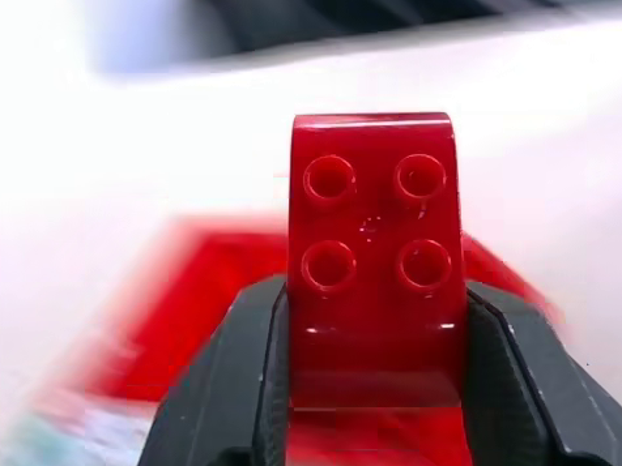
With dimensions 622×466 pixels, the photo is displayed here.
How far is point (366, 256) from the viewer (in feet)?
0.282

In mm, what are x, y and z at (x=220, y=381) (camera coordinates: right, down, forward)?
(-11, 19, 64)

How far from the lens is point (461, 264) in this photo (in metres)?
0.084

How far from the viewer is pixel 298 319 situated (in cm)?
8.6

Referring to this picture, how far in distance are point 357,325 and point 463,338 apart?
17 millimetres

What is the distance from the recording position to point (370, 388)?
8.5cm

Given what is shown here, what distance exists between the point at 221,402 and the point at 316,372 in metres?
0.026

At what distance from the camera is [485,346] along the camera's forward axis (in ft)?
0.245

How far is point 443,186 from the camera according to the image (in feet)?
0.286

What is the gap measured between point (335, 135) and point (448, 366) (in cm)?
4.4

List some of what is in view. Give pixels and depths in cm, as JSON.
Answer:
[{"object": "red block", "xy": [374, 287], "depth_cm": 8.5}]

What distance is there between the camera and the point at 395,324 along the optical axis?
0.083 metres

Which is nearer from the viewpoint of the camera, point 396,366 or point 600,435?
point 600,435

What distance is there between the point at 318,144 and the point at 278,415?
0.154 feet

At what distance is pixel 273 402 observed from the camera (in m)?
0.065

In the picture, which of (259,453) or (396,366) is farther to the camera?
(396,366)

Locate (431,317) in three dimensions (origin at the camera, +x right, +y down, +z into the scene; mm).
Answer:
(20, 14, 83)
